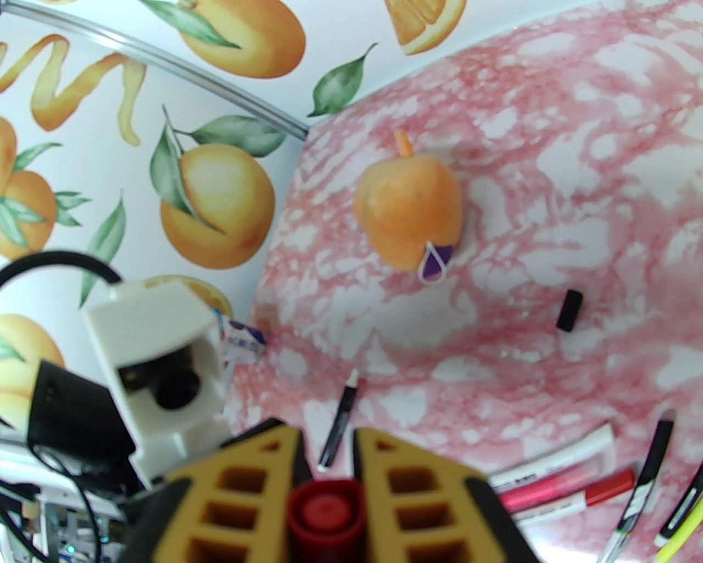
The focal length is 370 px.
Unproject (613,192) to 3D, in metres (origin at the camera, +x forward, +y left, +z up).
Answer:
(0.226, -0.233, 0.060)

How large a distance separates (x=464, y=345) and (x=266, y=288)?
453mm

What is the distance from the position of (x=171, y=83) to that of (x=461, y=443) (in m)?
0.848

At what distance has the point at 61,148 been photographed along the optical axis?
1.860 feet

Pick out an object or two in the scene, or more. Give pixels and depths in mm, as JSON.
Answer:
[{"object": "red cap", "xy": [328, 508], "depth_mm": 57}, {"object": "black cap", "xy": [569, 309], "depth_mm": 227}]

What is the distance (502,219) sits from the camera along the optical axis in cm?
31.9

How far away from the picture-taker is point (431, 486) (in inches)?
2.48

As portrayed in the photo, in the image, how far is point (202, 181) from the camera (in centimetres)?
74.9

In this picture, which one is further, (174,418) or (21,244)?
(21,244)

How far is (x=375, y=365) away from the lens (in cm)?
39.3

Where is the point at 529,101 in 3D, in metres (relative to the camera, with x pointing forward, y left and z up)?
(0.325, -0.217, 0.179)

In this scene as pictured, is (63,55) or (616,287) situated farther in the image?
(63,55)

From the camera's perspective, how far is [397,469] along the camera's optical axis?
6.8cm

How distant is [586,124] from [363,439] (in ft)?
1.123

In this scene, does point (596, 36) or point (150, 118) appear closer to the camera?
point (596, 36)

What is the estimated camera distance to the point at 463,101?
0.414m

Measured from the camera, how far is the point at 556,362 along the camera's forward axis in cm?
23.3

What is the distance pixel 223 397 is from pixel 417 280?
300 millimetres
